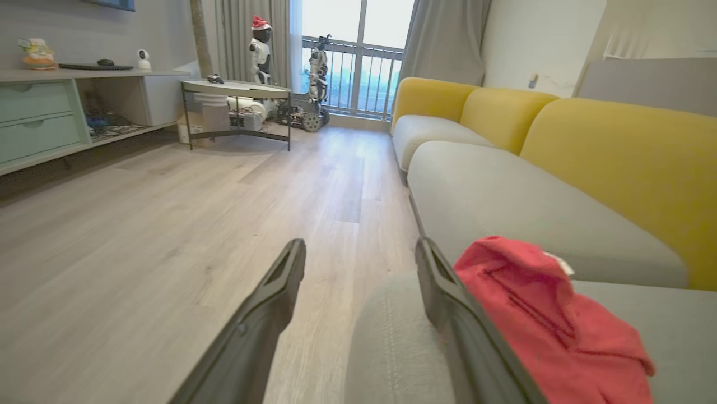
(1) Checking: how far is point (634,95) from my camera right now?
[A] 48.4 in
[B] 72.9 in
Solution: A
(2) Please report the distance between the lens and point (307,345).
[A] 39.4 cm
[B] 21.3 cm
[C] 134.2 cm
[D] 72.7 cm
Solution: D
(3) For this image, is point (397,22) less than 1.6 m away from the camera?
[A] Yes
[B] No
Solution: B
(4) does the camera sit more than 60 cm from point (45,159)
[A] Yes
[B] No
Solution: A
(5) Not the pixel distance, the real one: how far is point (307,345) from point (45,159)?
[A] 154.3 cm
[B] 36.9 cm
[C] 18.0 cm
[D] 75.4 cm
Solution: A
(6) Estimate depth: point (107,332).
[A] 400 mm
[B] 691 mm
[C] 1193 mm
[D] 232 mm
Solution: B
